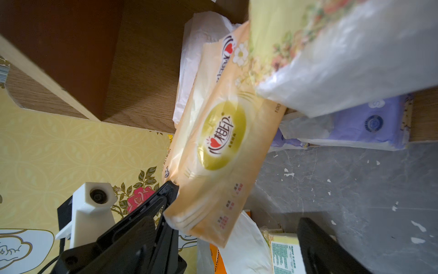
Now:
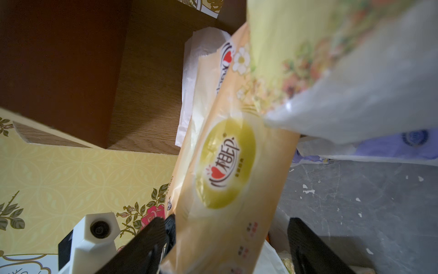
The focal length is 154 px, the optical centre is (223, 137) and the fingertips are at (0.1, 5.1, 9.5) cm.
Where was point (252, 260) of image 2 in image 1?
[236, 212]
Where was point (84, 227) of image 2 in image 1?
[85, 192]
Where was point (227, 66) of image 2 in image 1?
[227, 56]
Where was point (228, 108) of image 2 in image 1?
[227, 92]
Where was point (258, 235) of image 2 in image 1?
[242, 193]
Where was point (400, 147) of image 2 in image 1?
[362, 132]
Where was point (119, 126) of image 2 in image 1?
[115, 100]
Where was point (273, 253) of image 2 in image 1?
[254, 227]
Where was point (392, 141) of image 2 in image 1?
[357, 127]
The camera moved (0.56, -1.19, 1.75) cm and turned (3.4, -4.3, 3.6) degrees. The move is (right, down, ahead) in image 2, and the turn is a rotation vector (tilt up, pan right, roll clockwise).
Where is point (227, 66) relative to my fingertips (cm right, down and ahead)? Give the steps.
In image 1: (227, 56)
Lens distortion: small
Without the rotation = (227, 56) rotated by (-3.4, 4.3, -3.6) degrees = (234, 67)
Shift in x = 234 - 227 = 7 px, too small to triangulate
Depth by eye ≈ 9.0 cm
Right of the camera ≈ 0.2 cm
Down from the camera ≈ -3.9 cm
Offset = (right, down, depth) - fingertips = (0.2, -3.9, 9.0) - (0.1, 5.1, 9.5) = (0.1, -9.0, -0.5) cm
Is that point where the fingertips would close? no
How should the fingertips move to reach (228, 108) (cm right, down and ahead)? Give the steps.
In image 1: (227, 92)
Lens distortion: small, but non-square pixels can throw off triangulation
Depth by eye ≈ 7.6 cm
Right of the camera = (x - centre x) × depth / focal length = (228 - 223) × 7.6 / 154 = 0.2 cm
Down from the camera = (y - centre y) × depth / focal length = (108 - 137) × 7.6 / 154 = -1.4 cm
Offset = (right, down, depth) - fingertips = (0.2, -1.4, 7.6) - (0.1, 5.1, 9.5) = (0.1, -6.5, -1.9) cm
Is that point where the fingertips would close? no
